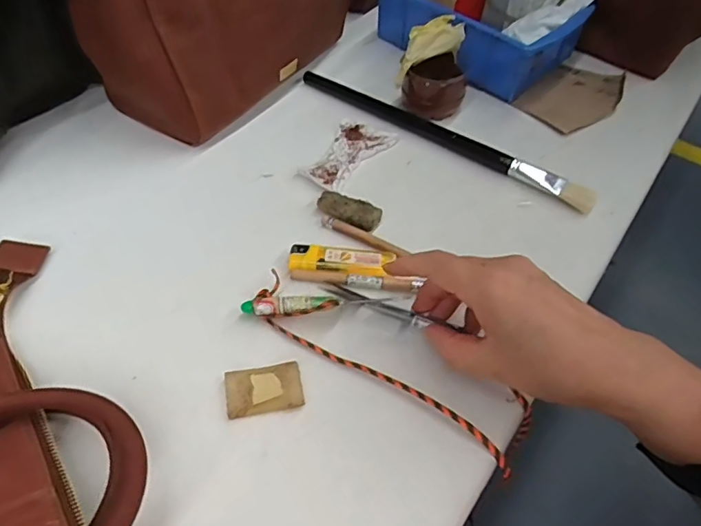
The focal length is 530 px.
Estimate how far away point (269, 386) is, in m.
0.334
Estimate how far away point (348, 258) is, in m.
0.394
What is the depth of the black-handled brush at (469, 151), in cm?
49.8
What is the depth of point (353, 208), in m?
0.429
